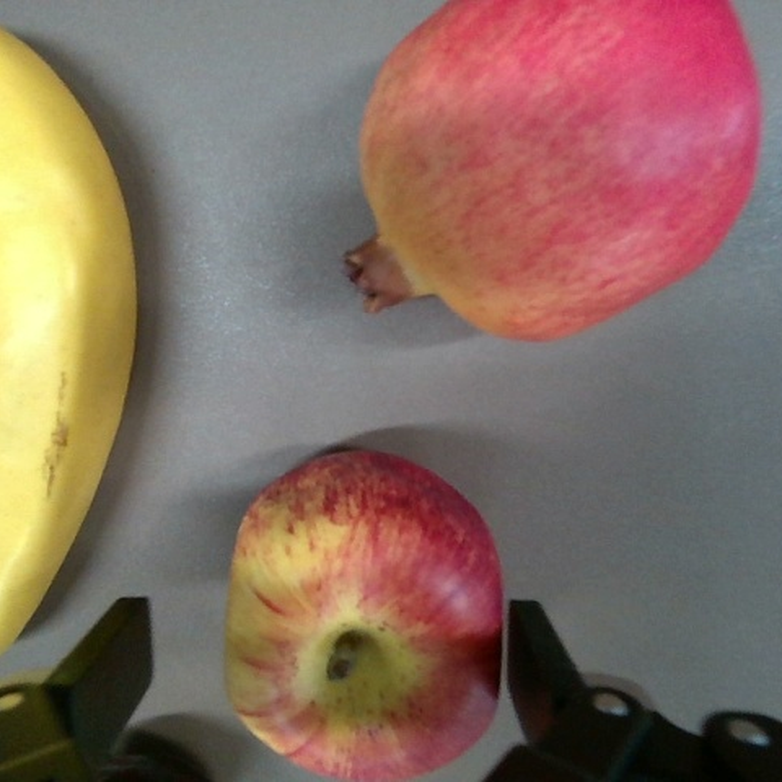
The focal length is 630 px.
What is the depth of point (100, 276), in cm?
15.1
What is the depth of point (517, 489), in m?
0.187
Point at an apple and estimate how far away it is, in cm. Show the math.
Location: (365, 611)
Endpoints: (226, 609), (501, 621)
Span in the image = sqrt((501 - 226)^2 + (621 - 609)^2) = 275 px
Actual span ≈ 5.9 cm
Depth = focal length * actual span / span in the image = 630 * 5.9 / 275 = 13.5 cm
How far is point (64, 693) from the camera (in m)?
0.114
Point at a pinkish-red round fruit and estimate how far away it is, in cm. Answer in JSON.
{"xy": [561, 147], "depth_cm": 10.1}
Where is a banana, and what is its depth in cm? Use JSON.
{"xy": [17, 158], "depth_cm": 14.2}
